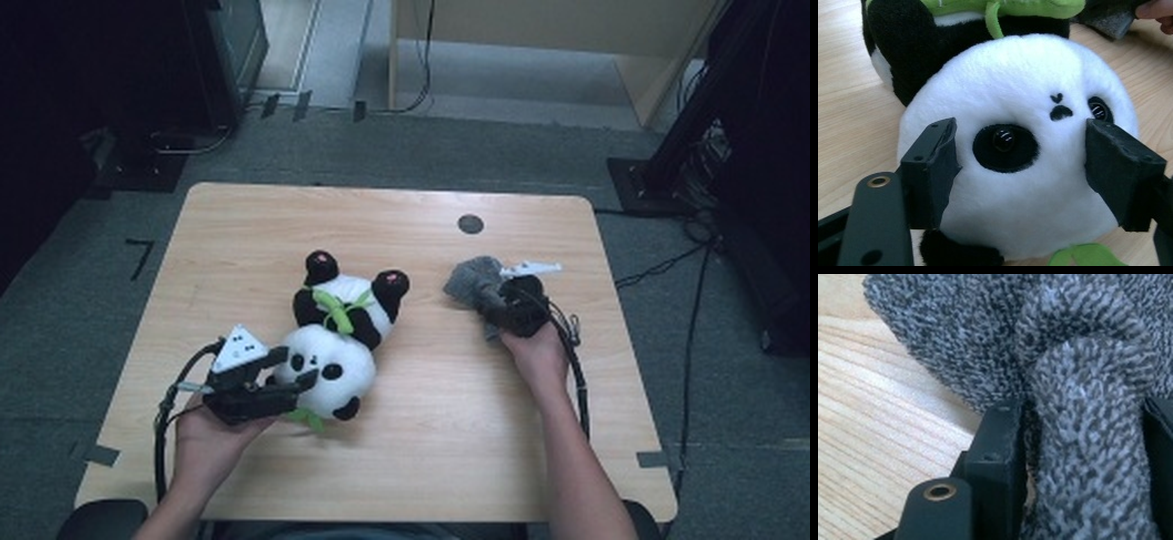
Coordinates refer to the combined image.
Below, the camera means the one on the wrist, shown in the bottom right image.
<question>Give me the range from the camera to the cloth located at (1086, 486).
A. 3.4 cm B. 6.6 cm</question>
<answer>B</answer>
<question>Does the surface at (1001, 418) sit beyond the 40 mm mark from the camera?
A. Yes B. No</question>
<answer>A</answer>
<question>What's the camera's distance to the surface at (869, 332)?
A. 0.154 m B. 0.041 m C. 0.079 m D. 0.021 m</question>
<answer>A</answer>
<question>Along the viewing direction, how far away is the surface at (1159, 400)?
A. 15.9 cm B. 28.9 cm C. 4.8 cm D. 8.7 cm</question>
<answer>D</answer>
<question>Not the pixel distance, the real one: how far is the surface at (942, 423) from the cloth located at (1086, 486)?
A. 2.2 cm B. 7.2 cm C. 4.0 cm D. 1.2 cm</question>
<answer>B</answer>
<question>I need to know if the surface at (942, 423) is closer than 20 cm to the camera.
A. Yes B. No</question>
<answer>A</answer>
